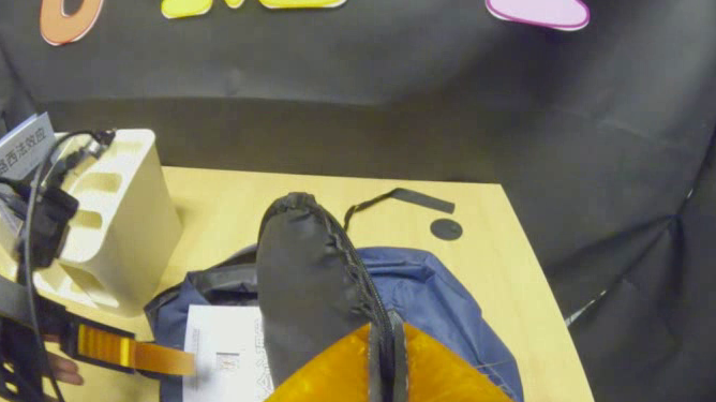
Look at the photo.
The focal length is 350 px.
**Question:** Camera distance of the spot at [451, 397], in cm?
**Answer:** 8.4

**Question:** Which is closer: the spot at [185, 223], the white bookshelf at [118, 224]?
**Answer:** white bookshelf at [118, 224]

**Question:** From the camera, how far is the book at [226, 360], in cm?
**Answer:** 33.7

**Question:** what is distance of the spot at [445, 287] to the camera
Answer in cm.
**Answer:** 41.4

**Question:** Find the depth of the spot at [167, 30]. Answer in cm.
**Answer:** 52.6

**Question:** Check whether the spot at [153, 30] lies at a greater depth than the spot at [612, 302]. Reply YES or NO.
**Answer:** NO.

